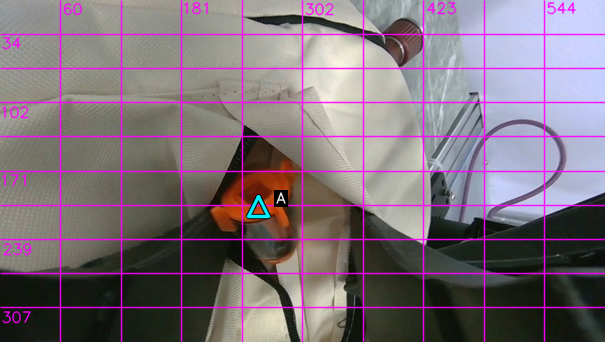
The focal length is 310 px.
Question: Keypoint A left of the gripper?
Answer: Yes.

